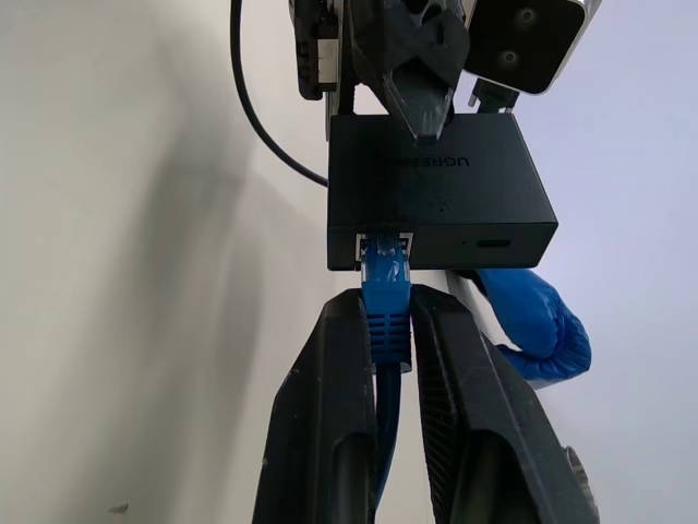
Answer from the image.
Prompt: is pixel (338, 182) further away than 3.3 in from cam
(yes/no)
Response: Yes.

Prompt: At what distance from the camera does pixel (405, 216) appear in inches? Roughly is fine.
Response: Approximately 4 in.

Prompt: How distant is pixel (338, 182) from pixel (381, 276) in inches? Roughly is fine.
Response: Approximately 1 in.

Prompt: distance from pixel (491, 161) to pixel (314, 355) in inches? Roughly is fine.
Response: Approximately 3 in.

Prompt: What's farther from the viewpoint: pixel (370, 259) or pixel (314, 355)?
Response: Pixel (370, 259).

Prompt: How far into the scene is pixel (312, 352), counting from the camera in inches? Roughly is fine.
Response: Approximately 3 in.

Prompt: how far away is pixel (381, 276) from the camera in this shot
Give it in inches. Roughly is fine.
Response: Approximately 4 in.

